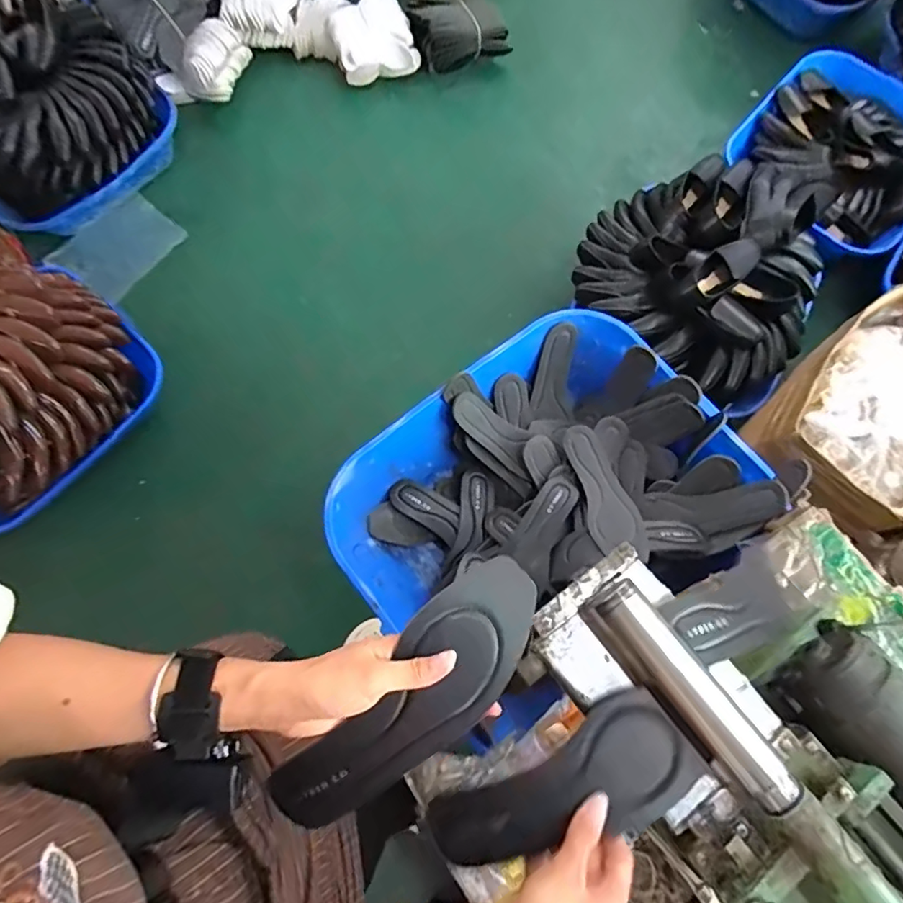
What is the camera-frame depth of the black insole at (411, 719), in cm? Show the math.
Opposite edges: (527, 573), (298, 825)
Physical span parallel to the image plane ≈ 24.0 cm
Span in pixels = √((527 − 298)² + (825 − 573)²) = 341 px
Focal length ≈ 530 px
Distance = focal length × physical span / span in pixels = 530 × 24.0 / 341 = 37.3 cm
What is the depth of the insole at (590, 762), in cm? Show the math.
Opposite edges: (451, 862), (678, 727)
Physical span parallel to the image plane ≈ 20.1 cm
Span in pixels = √((678 − 451)² + (862 − 727)²) = 264 px
Distance = focal length × physical span / span in pixels = 530 × 20.1 / 264 = 40.4 cm
